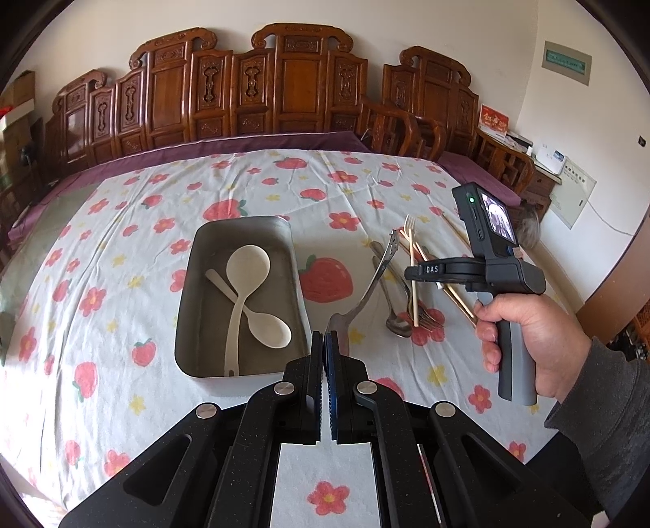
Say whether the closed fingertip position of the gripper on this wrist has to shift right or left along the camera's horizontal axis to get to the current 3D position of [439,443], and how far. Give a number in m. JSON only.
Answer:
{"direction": "right", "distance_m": 0.033}

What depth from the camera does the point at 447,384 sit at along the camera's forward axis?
23.5cm

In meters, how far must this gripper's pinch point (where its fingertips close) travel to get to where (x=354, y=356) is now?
0.135

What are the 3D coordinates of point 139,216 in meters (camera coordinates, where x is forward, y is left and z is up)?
(0.381, 0.363, 0.117)

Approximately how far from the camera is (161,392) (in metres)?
0.194

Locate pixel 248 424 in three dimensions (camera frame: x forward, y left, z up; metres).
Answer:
(0.060, 0.022, -0.042)

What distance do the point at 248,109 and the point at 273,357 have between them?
1.237 m

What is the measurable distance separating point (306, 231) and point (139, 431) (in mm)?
353

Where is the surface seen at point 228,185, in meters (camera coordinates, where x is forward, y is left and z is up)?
(0.471, 0.202, 0.191)

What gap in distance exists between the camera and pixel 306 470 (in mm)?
169

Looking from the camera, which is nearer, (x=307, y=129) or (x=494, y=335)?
(x=494, y=335)

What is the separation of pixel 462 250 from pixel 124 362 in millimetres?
536

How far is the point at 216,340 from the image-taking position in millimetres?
246

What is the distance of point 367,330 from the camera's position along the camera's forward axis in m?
0.276

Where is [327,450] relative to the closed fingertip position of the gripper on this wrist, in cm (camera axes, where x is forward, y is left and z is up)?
(5.3, -0.3, -12.0)

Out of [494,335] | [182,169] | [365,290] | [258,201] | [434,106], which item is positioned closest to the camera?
[494,335]

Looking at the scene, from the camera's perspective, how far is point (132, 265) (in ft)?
0.979

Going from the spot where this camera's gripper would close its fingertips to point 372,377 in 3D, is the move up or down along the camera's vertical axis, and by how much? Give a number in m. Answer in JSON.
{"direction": "down", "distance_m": 0.068}

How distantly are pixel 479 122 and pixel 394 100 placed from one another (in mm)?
667

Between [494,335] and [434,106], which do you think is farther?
[434,106]

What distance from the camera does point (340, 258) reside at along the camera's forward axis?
1.151 feet

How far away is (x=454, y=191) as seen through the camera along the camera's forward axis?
219mm

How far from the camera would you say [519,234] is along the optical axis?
133.9 cm

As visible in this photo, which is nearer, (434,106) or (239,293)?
(239,293)

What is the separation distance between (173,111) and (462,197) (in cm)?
137.8

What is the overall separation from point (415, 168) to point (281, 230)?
53.1cm

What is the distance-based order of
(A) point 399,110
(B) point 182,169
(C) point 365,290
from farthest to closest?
1. (A) point 399,110
2. (B) point 182,169
3. (C) point 365,290
